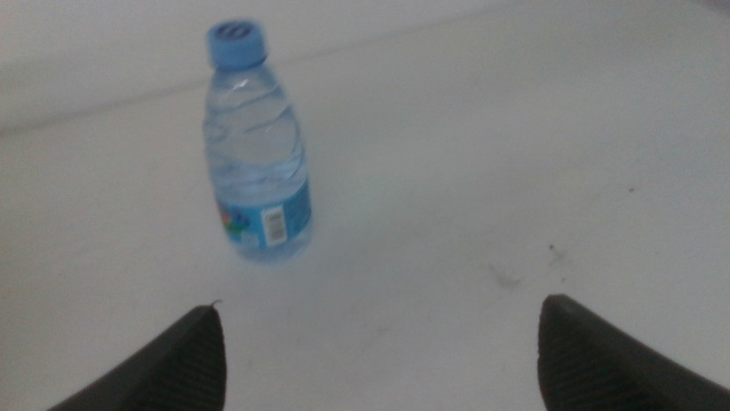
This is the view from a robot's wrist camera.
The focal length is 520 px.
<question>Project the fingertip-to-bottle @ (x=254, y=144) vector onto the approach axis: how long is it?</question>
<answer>about 8.2 inches</answer>
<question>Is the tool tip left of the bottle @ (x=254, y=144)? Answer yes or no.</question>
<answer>no</answer>
